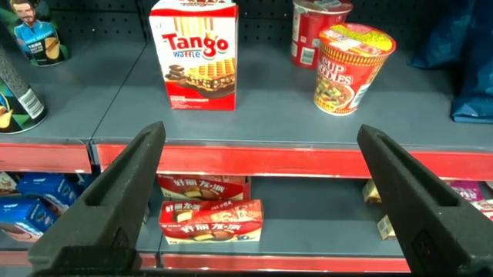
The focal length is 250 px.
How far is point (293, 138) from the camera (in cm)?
34.1
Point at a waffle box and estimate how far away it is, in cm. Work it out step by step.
Pixel: (194, 27)
Edges: (157, 54), (235, 56)
Apparent size = √((235 − 157)² + (56 − 54)²) = 78 px
Real size ≈ 9.9 cm
Distance = focal length × real size ÷ apparent size = 250 × 9.9 ÷ 78 = 31.7 cm
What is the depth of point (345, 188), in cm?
78.7
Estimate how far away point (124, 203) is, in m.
0.08
